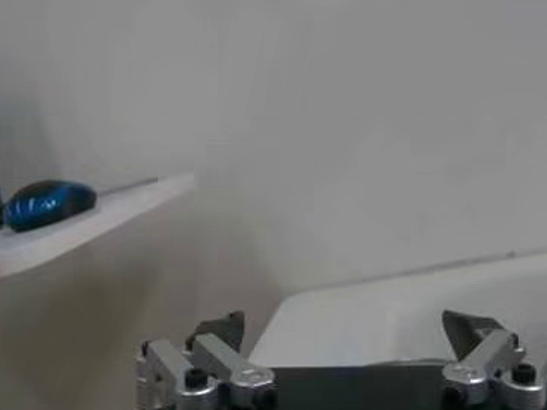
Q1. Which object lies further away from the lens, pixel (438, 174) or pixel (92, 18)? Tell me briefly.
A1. The more distant is pixel (92, 18).

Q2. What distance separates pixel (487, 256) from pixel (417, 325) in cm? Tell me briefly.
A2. About 19.7 cm apart.

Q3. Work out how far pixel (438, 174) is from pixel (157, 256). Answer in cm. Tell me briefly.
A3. It's about 45.9 cm.

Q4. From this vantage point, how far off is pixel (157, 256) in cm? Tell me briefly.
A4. Estimated at 82.1 cm.

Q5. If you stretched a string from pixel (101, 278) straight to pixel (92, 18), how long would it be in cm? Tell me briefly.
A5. About 41.7 cm apart.

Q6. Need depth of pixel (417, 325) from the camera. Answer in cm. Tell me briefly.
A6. Around 53.2 cm.

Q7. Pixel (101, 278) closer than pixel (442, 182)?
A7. No

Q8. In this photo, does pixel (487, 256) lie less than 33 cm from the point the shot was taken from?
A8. No

